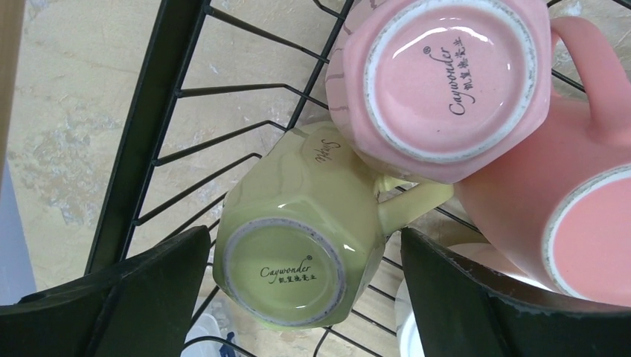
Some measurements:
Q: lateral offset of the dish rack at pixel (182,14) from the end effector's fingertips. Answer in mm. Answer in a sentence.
The off-center distance of the dish rack at pixel (182,14) from the gripper centerline is 30 mm left.

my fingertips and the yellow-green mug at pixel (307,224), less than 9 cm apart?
yep

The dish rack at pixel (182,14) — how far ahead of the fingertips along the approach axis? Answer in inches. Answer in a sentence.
The fingertips would draw even with the dish rack at pixel (182,14) after a forward move of 0.4 in.

